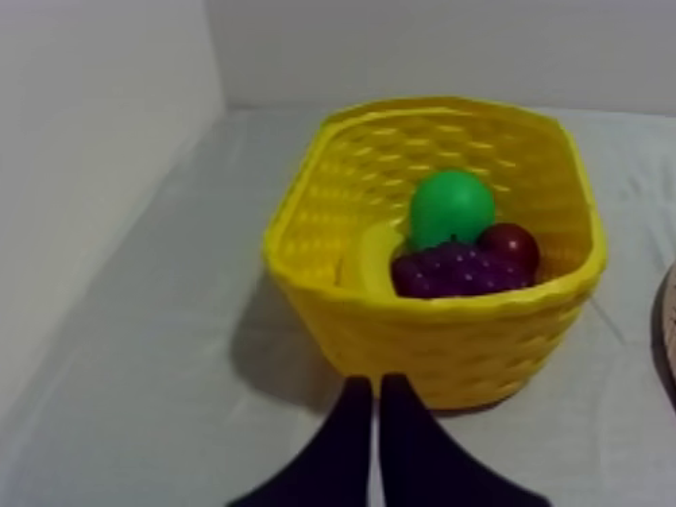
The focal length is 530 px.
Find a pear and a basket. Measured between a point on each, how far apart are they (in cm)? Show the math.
Pear: pixel (454, 209), depth: about 37.5 cm
Basket: pixel (448, 353), depth: about 26.1 cm
Offset across the image: about 8.7 cm
Depth offset = 37.5 - 26.1 = 11.4 cm
Total distance = sqrt(offset across the image^2 + depth offset^2) = sqrt(8.7^2 + 11.4^2) = 14.3 cm
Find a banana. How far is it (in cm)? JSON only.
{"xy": [371, 256], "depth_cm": 41.1}
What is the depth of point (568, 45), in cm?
56.8
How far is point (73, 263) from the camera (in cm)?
43.0
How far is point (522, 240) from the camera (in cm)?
35.9
